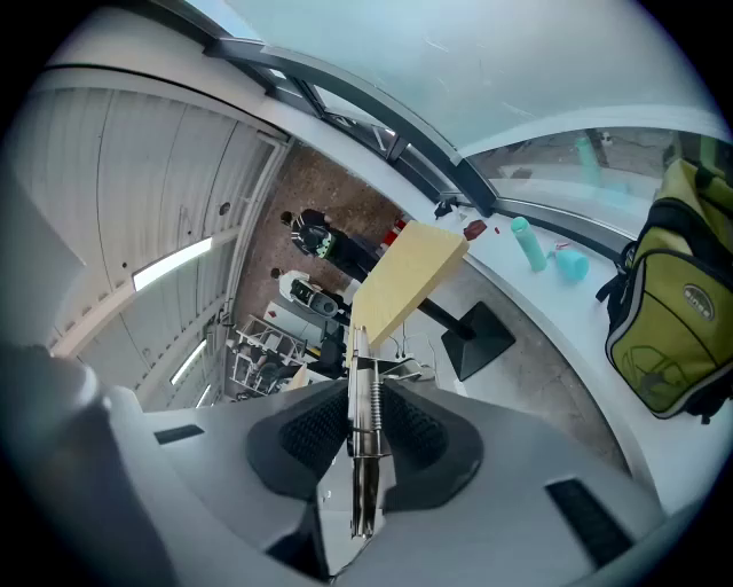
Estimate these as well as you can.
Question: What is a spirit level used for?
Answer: A spirit level is used to check whether a surface is perfectly horizontal or vertical.

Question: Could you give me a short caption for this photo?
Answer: A fisheye view of a workshop-like room with a table, a bag on a ledge and people in the background.

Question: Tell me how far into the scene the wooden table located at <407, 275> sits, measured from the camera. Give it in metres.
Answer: 0.6 metres

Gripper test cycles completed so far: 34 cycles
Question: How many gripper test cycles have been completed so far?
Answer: 34 gripper test cycles have been completed so far.

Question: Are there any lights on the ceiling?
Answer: Yes, long bright ones.

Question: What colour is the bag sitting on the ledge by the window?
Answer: The bag is yellowish green with black parts.

